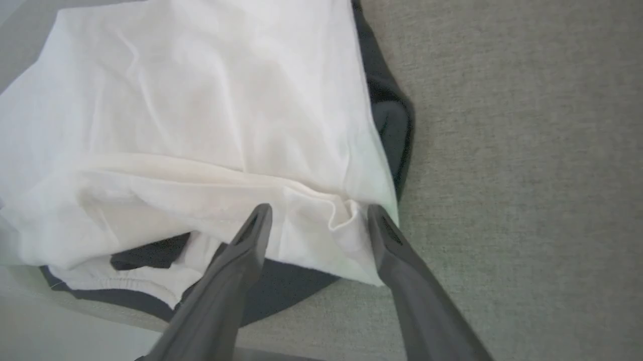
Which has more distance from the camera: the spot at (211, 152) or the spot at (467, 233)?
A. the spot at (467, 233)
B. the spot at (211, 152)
B

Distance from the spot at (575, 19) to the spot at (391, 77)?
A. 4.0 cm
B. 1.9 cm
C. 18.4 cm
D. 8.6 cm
D

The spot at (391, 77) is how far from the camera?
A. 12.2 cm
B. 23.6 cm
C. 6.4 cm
A

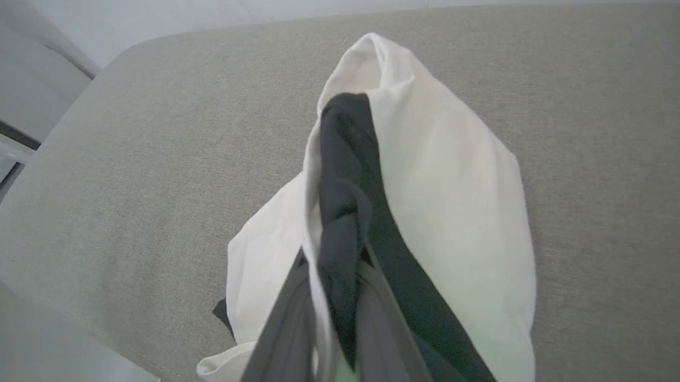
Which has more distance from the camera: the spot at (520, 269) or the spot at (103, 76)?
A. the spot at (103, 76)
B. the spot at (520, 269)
A

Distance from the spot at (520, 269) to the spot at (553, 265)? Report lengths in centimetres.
2.4 cm

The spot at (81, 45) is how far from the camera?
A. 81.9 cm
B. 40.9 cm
A

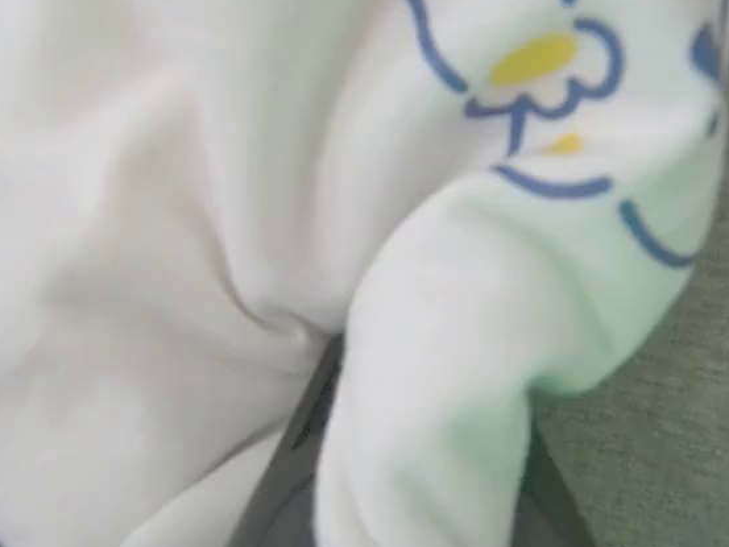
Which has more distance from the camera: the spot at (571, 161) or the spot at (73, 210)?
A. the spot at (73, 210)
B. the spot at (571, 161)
A

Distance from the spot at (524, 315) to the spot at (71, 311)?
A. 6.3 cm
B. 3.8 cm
A

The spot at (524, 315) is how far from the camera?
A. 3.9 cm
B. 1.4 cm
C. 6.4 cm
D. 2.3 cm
C

